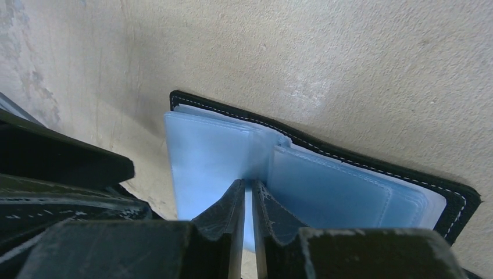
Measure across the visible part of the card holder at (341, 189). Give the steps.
Real size ≈ 14.8 cm
Opposite edges: (168, 151), (457, 234)
Size in pixels = √((457 - 168)² + (234 - 151)²) = 301 px
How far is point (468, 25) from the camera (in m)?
0.075
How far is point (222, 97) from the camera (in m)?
0.140
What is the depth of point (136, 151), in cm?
22.0
